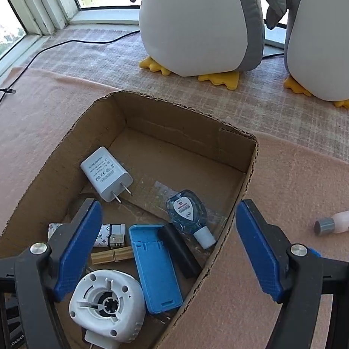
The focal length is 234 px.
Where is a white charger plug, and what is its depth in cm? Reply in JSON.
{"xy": [105, 173], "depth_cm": 22.2}
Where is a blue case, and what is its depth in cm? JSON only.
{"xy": [154, 268], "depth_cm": 17.1}
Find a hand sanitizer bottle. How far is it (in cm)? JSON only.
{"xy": [188, 211], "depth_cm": 19.4}
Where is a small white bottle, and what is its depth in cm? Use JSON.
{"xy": [347, 219], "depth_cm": 16.3}
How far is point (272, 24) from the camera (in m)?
0.242
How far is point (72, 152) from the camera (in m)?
0.227
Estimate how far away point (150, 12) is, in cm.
26.5
